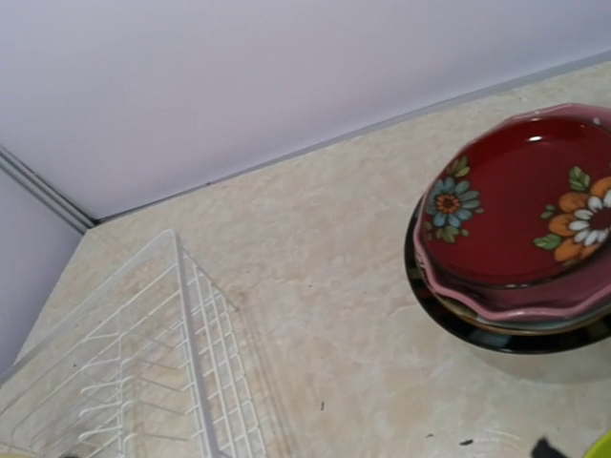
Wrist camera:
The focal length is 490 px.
So how far away from us is point column 129, row 61 in this picture? Tell me briefly.
Answer:
Roughly 662 millimeters.
What's the range from the camera to point column 448, row 232? Tell me briefly.
Answer:
Around 360 millimeters.
Is point column 320, row 306 at less than 1100 millimeters from the camera?
Answer:
yes
Depth estimate for point column 305, row 93, please. Tell me briefly.
Answer:
Somewhere near 639 millimeters.
